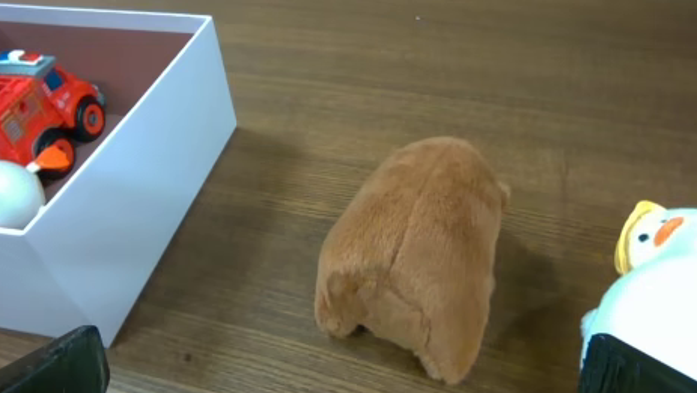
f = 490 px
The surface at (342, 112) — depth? Around 392 millimeters.
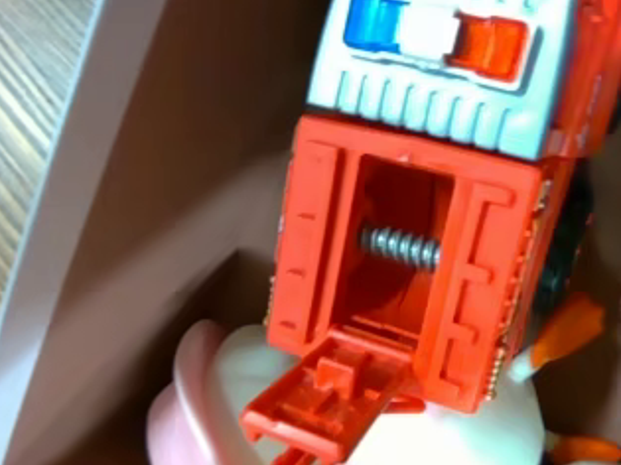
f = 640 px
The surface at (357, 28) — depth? Around 105 millimeters.
